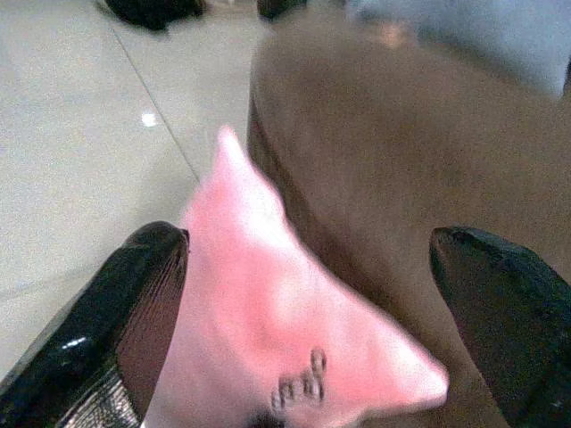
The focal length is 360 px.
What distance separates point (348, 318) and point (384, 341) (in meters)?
0.03

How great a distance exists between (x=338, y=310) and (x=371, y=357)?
3.6 cm

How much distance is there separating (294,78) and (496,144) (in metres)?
0.21

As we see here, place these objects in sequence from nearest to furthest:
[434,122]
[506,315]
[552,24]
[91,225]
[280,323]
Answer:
1. [506,315]
2. [280,323]
3. [434,122]
4. [552,24]
5. [91,225]

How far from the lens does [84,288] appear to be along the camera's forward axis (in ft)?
0.21

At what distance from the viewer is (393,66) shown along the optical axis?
15.55 inches

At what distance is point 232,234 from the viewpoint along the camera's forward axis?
0.29m

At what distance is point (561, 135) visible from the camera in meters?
0.34

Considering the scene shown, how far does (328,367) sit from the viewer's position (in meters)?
0.24

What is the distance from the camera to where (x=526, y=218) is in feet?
0.90

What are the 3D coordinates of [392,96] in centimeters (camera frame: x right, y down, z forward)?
(11.0, -11.2, 35.8)

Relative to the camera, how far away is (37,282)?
60.9 cm

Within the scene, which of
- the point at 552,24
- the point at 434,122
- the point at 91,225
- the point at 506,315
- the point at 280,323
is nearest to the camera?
the point at 506,315

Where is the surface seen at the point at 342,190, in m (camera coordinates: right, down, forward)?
(0.052, -0.016, 0.312)

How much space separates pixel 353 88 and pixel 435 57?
0.13m

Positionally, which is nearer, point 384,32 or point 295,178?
point 295,178

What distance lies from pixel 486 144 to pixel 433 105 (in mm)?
64

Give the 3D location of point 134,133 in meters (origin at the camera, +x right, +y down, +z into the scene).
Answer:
(-0.370, -0.189, 0.905)

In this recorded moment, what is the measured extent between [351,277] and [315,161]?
0.363 ft

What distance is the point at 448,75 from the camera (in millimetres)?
390

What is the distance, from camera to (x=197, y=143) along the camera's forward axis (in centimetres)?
91.1

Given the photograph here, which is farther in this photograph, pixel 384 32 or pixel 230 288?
pixel 384 32

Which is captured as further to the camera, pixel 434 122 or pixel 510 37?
pixel 510 37
